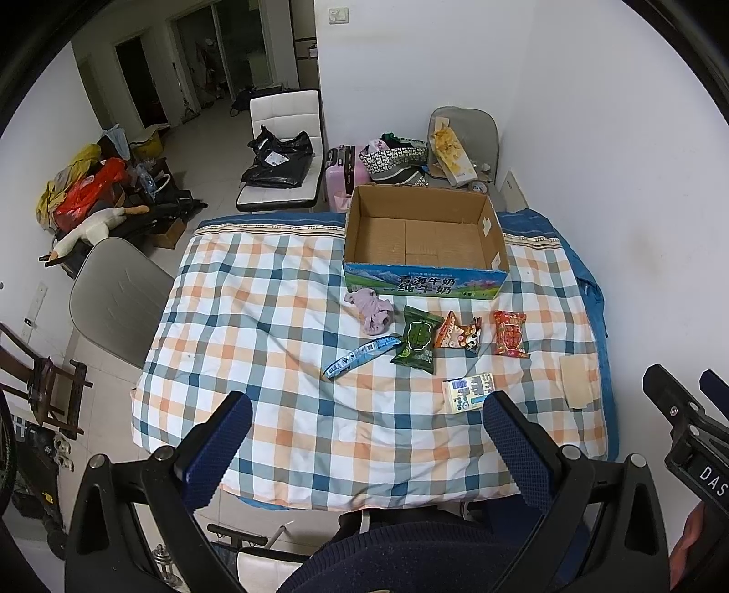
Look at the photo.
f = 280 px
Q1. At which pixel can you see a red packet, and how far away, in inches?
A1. (510, 333), 22 in

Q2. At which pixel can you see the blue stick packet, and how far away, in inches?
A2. (360, 356), 21 in

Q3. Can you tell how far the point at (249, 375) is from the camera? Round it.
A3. about 20 in

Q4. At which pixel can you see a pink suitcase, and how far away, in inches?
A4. (342, 169), 48 in

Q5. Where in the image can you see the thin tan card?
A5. (577, 381)

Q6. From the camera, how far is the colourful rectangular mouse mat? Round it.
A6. colourful rectangular mouse mat not found

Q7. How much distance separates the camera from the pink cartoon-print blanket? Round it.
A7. not visible

